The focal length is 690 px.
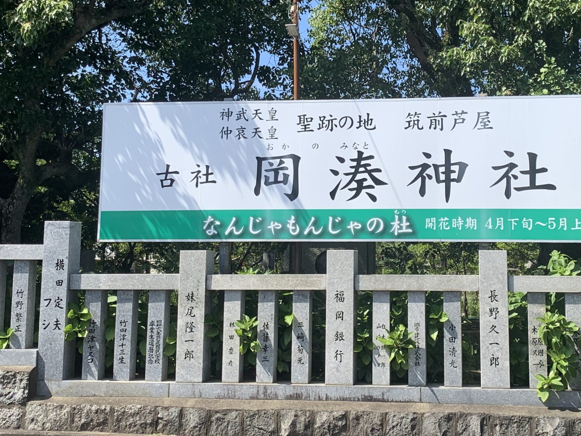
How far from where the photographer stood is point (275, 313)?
7.10 metres

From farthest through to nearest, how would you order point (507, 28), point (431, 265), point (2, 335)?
point (431, 265) > point (507, 28) > point (2, 335)

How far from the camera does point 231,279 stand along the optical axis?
7149mm

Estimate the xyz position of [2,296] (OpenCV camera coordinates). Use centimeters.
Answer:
(-300, 81, 777)

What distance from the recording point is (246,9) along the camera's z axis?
1257cm

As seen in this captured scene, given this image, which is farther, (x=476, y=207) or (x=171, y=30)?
(x=171, y=30)

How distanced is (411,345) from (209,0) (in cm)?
771

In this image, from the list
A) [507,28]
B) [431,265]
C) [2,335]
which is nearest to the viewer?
[2,335]

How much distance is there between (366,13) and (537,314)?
9959 mm

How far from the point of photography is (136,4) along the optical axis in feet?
39.0

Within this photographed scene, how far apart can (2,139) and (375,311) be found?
819 centimetres

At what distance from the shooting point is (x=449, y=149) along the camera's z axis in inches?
282

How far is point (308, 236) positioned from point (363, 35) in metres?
8.55

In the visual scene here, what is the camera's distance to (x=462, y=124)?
716cm

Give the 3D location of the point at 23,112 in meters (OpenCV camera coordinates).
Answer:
(-3.90, -1.58, 10.64)

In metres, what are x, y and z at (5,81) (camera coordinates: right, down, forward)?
(-3.91, -1.90, 9.97)

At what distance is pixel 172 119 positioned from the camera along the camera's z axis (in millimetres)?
7927

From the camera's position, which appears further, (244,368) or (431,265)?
(431,265)

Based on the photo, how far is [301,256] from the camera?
9.44m

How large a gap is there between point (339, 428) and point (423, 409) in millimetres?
817

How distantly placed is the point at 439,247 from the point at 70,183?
22.6 ft

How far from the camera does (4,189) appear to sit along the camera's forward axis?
12.8 metres
